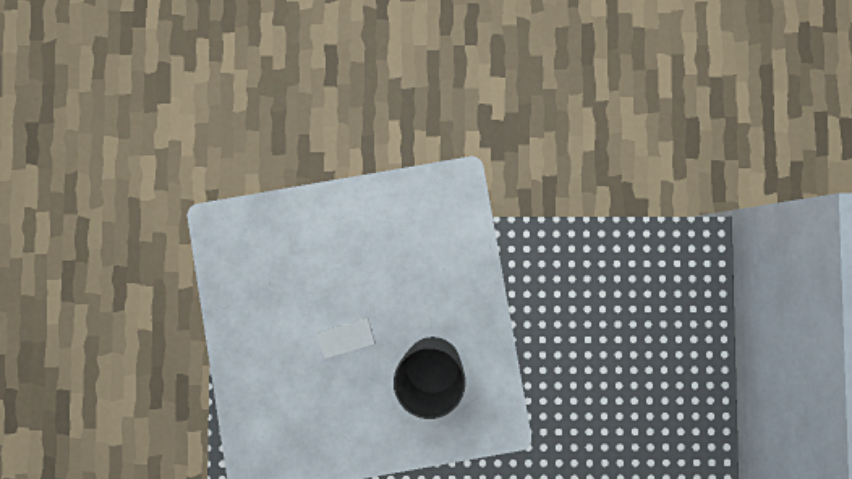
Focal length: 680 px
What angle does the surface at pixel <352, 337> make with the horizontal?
0°

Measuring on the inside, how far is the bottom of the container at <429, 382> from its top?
4.4 inches

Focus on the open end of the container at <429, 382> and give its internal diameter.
2.9 inches

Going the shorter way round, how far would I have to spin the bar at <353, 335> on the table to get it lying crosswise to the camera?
16°

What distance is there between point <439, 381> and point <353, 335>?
4.8 inches

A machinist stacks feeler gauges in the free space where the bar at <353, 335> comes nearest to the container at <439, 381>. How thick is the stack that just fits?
1.6 inches

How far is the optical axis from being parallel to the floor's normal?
3°

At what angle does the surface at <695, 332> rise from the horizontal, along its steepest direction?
0°

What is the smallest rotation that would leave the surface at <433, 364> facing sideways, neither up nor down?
90°

